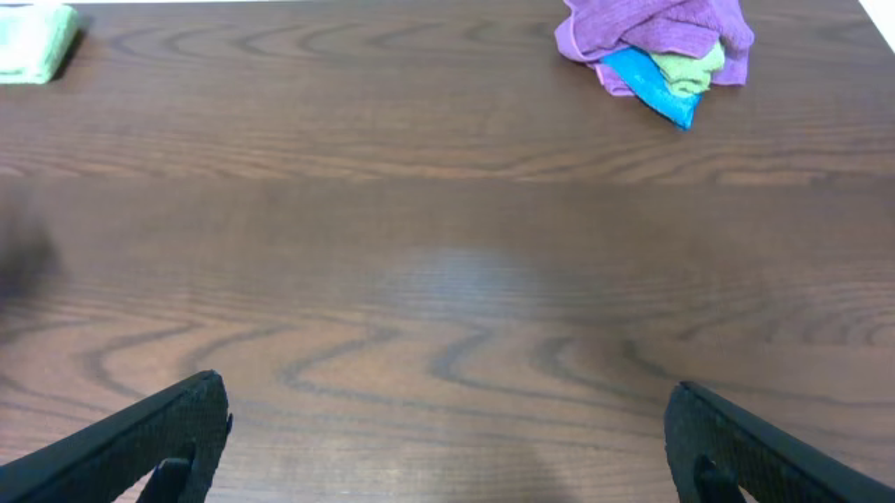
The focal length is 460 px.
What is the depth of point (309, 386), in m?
0.407
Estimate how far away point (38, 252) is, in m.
0.491
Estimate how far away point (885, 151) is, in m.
0.502
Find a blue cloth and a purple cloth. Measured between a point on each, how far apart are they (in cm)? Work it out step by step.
Blue cloth: at (632, 63), depth ≈ 54.3 cm
Purple cloth: at (678, 27), depth ≈ 50.1 cm
Difference across the image ≈ 4.2 cm
Depth difference = 54.3 - 50.1 = 4.2 cm
Distance = √(difference across the image² + depth difference²) = √(4.2² + 4.2²) = 5.9 cm
